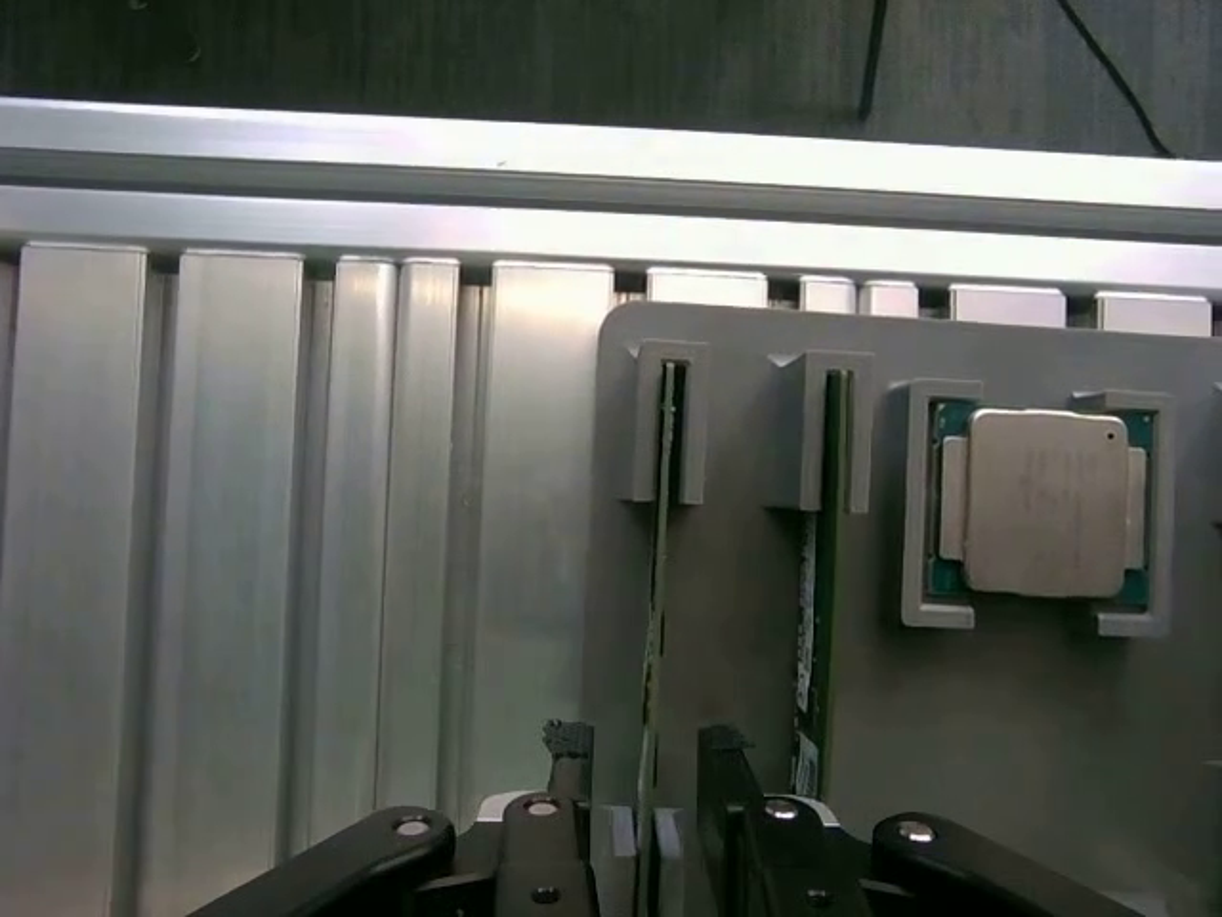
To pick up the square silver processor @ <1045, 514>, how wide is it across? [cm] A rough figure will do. 4 cm
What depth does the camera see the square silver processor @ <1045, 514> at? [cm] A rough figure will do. 17 cm
